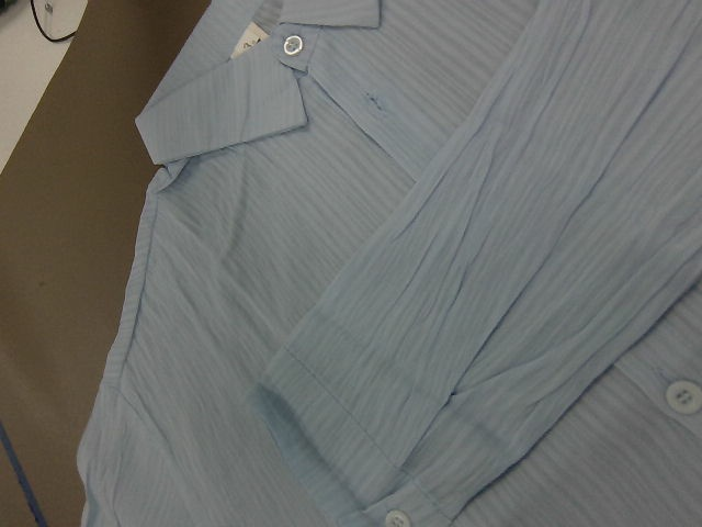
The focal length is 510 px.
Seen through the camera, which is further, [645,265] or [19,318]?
[19,318]

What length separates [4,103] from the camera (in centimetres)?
64.5

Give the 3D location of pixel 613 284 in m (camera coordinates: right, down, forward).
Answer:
(0.106, 0.009, 0.207)

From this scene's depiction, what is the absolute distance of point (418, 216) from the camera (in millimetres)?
252

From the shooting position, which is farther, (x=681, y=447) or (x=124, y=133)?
(x=124, y=133)

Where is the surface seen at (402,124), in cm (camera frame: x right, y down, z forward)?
(2.5, -7.0, 26.0)

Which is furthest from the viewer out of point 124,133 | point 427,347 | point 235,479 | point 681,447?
point 124,133

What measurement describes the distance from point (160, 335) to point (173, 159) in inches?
4.56

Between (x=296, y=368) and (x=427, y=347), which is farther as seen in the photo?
(x=296, y=368)

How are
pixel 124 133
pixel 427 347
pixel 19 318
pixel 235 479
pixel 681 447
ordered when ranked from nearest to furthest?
pixel 681 447 → pixel 427 347 → pixel 235 479 → pixel 124 133 → pixel 19 318

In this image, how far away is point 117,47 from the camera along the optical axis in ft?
1.224

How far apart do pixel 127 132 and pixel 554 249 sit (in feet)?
0.982

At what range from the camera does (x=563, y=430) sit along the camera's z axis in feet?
0.698

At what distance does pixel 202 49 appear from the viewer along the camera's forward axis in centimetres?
33.1

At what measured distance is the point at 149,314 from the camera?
0.339 metres

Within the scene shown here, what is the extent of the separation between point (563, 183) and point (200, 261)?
0.705 ft

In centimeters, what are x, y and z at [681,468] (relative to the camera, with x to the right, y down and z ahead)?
(12.6, 7.9, 19.3)

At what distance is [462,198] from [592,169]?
5.7cm

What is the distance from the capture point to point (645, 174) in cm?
20.4

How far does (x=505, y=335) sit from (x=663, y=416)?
6.6 cm

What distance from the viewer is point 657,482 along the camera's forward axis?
0.645 feet

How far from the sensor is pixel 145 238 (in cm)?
34.5

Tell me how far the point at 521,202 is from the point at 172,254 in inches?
8.69
